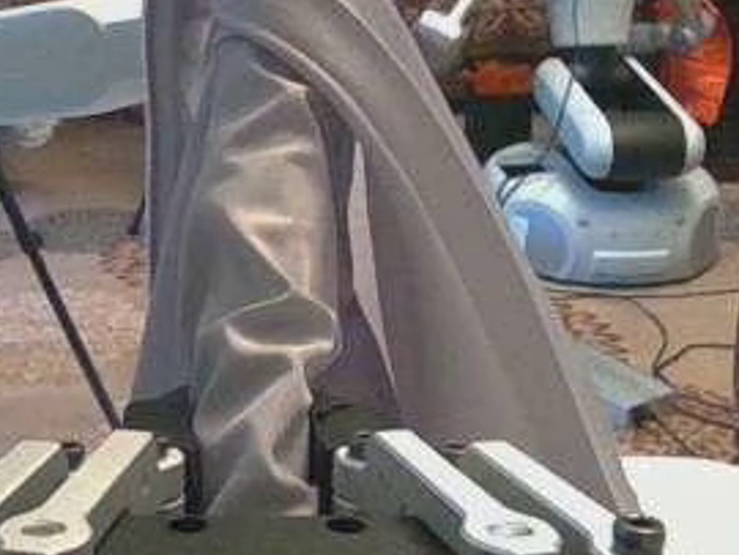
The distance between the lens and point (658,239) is 2.63 m.
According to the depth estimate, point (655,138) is 2.53 m from the camera.
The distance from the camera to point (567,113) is 2.65 m.
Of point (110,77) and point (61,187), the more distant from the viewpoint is point (61,187).
